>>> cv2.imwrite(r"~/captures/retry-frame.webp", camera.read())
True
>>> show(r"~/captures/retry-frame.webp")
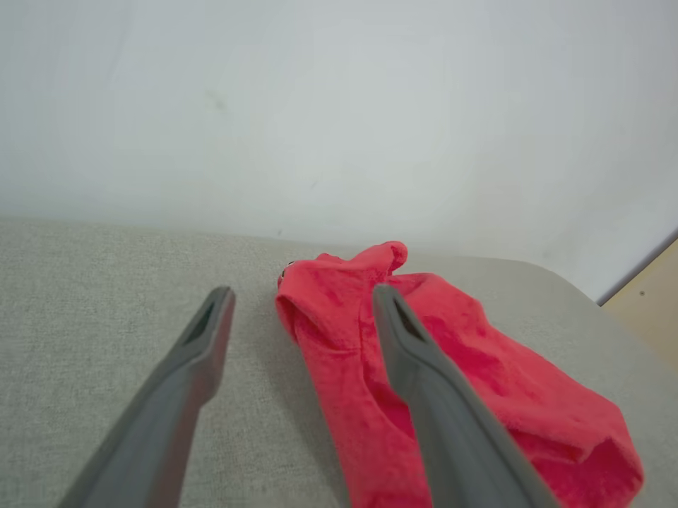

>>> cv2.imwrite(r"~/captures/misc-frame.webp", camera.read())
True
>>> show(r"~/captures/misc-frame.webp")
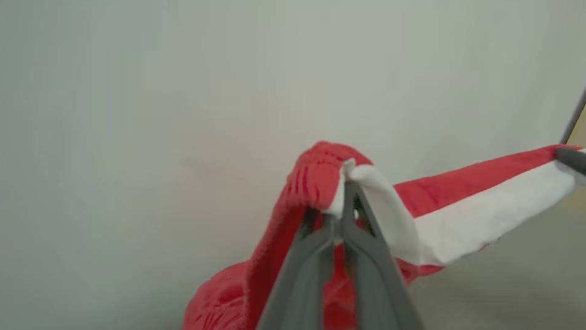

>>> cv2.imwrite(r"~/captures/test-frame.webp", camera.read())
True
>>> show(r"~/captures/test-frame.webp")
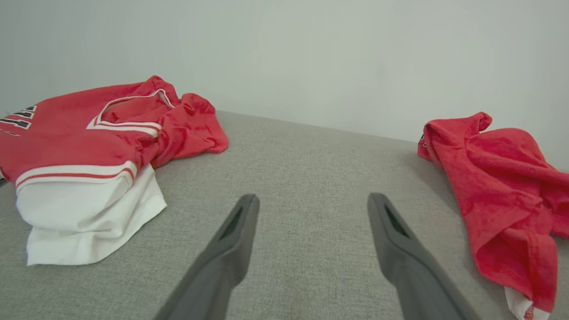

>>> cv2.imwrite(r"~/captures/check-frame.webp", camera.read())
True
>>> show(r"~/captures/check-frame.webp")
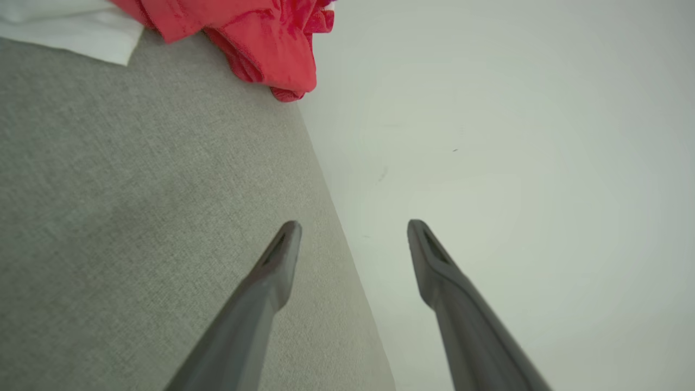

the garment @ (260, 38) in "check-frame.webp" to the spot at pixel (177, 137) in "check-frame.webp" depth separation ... 3.4 centimeters
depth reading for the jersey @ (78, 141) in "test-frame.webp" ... 26.4 centimeters
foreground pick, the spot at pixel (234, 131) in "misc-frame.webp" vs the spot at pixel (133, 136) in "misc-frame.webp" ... The spot at pixel (133, 136) in "misc-frame.webp"
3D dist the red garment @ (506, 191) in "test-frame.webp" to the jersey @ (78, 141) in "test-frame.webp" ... 40.8 centimeters
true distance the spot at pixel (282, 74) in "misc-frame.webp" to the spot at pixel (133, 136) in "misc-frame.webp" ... 16.3 centimeters
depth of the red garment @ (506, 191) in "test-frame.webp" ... 23.8 centimeters
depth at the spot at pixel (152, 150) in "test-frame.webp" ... 28.4 centimeters
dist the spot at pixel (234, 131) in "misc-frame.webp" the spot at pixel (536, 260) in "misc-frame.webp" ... 42.9 centimeters
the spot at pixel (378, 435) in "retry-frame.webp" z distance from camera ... 15.8 centimeters
